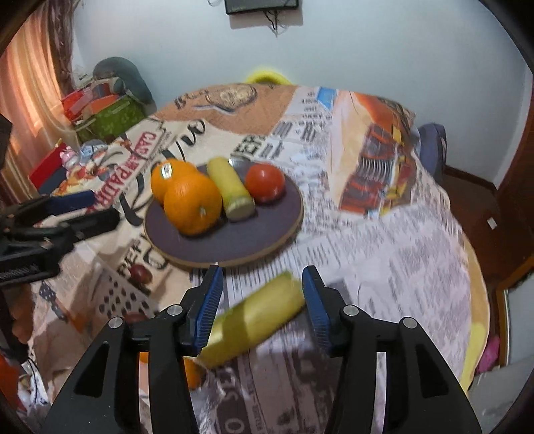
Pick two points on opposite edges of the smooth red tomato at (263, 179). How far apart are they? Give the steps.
True span ≈ 4.8 cm
Edges: (253, 165), (277, 198)
Span in pixels = sqrt((277 - 253)^2 + (198 - 165)^2) = 41 px
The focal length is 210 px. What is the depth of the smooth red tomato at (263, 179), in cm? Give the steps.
Depth = focal length * true span / span in pixels = 210 * 4.8 / 41 = 24.6 cm
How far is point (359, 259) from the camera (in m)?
0.19
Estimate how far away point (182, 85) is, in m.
1.12
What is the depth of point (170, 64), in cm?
99.3
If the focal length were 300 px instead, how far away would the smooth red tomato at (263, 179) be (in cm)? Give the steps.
Depth = focal length * true span / span in pixels = 300 * 4.8 / 41 = 35.1 cm
